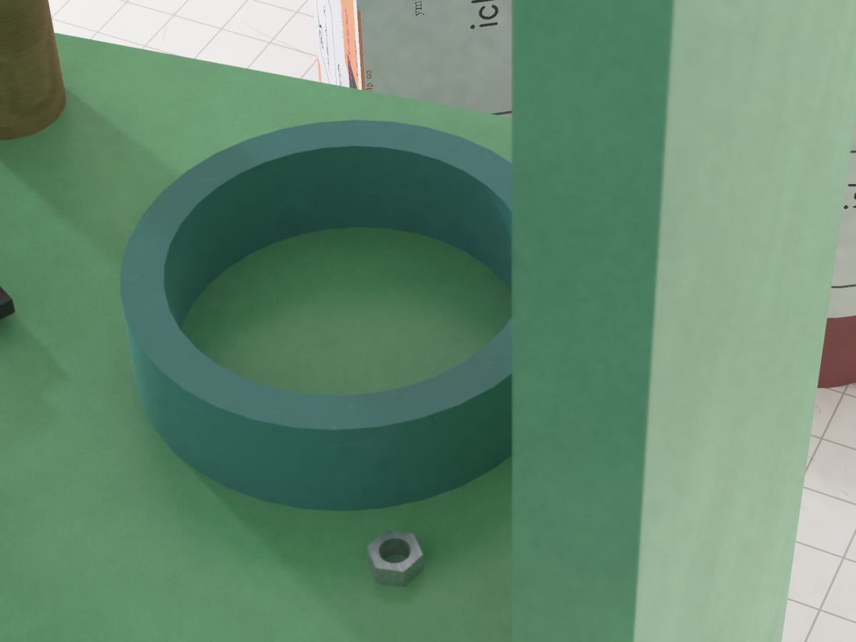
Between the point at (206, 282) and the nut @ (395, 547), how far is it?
About 0.089 metres, straight-line.
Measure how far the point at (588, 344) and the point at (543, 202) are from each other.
It comes to 0.022 metres.
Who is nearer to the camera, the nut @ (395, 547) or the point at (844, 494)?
the nut @ (395, 547)
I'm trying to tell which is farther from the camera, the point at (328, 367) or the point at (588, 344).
Looks like the point at (328, 367).
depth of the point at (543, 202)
Looks like 0.251 metres.
